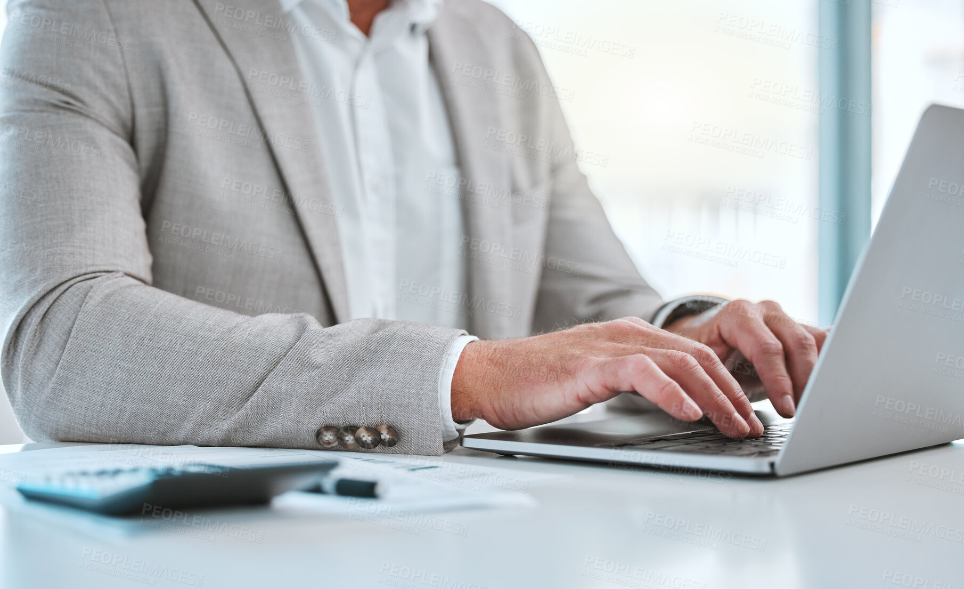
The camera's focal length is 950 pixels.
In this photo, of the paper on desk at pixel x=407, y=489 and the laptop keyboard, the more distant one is the laptop keyboard.
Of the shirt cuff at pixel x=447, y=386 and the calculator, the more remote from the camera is the shirt cuff.
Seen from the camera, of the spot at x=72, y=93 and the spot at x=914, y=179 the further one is the spot at x=72, y=93.
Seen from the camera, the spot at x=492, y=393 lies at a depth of 0.71 meters.
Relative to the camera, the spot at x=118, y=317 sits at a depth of 0.76 meters.
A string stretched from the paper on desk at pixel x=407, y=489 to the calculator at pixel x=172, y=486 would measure 0.12 meters.
